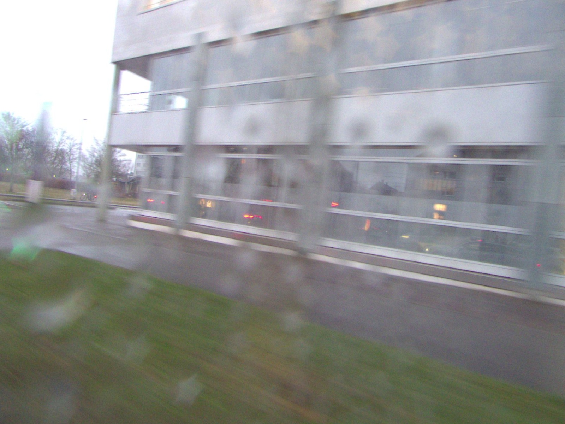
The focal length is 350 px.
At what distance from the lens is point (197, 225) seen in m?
12.8

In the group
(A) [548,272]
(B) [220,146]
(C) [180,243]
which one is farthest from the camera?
(B) [220,146]

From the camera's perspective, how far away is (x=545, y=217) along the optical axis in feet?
22.5

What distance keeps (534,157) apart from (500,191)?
978 millimetres

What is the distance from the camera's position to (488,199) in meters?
8.02

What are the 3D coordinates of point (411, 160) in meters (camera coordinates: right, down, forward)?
(3.28, -1.25, 8.77)

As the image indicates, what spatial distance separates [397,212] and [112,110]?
525 inches

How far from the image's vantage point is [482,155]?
8217mm

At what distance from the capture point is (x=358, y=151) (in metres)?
9.68

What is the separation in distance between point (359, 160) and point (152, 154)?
352 inches

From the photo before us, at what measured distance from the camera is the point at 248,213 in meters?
11.6

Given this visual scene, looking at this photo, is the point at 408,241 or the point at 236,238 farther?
the point at 236,238

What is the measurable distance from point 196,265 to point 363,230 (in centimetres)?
465

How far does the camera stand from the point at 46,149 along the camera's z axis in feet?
22.4

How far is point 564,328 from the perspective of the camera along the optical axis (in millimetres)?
4983

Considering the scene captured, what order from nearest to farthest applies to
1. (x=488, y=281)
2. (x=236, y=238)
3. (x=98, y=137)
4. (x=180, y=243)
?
1. (x=488, y=281)
2. (x=180, y=243)
3. (x=236, y=238)
4. (x=98, y=137)

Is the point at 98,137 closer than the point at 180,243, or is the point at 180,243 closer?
the point at 180,243

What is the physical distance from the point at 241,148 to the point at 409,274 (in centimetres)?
680

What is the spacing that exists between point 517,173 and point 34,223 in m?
10.1

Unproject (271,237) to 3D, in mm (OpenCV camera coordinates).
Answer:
(-345, 787, 11016)

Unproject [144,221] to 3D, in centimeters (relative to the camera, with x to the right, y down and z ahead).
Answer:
(-533, 34, 1368)

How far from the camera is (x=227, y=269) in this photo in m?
7.00
